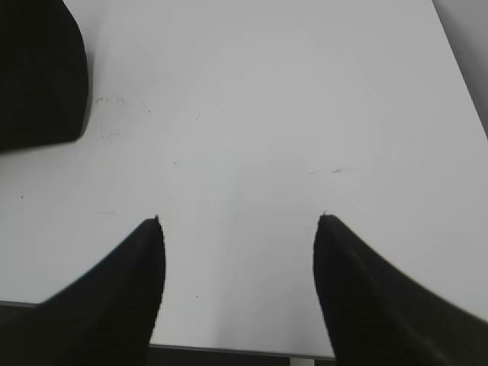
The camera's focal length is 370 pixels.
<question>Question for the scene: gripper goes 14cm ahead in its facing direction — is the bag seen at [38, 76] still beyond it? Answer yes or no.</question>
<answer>yes</answer>
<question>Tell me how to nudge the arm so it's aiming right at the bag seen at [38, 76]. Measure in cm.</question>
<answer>left: 18.3cm / up: 0.7cm</answer>
